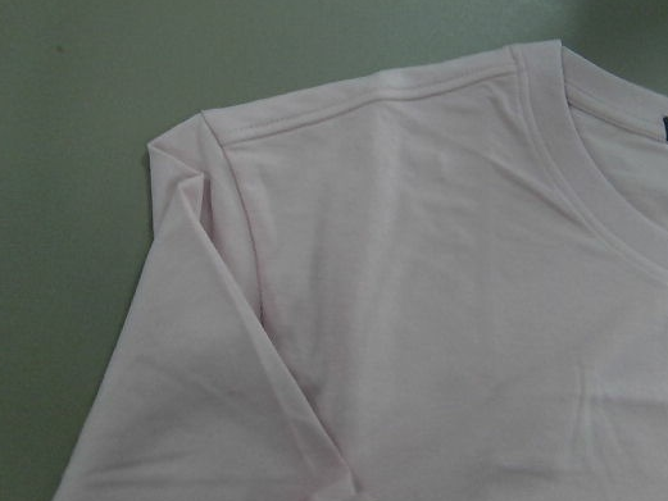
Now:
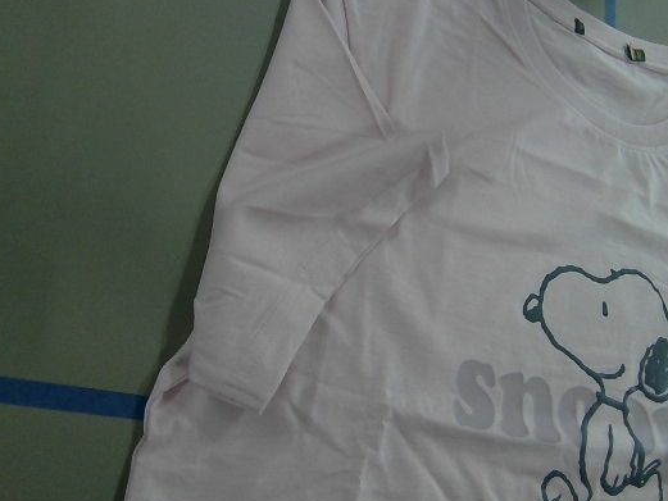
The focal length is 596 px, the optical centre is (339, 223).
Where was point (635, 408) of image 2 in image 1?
out of view
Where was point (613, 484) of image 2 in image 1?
out of view
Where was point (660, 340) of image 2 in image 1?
out of view
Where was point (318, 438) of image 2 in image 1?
out of view
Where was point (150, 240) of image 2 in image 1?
out of view
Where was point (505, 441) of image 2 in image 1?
out of view
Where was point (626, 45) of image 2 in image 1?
out of view
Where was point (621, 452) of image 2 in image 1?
out of view
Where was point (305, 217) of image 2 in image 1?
out of view
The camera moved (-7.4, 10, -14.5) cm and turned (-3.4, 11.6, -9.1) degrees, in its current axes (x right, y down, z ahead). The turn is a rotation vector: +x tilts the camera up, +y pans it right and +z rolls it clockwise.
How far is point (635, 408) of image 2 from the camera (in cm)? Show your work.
Same point in image 1: out of view, so can't triangulate
Estimated depth ≈ 34.9 cm
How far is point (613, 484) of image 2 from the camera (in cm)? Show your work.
Same point in image 1: out of view, so can't triangulate
Estimated depth ≈ 32.9 cm
